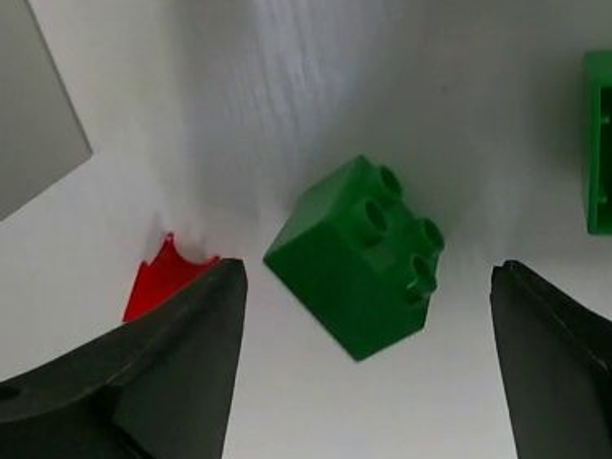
Work out how far point x=376, y=303 is from the camera's viewpoint.

about 0.132m

Depth to point x=157, y=327, please.

about 0.109m

How much distance separates the camera from point x=248, y=49?

about 0.145m

Which one is closer up, point x=477, y=379 or point x=563, y=191?

point x=563, y=191

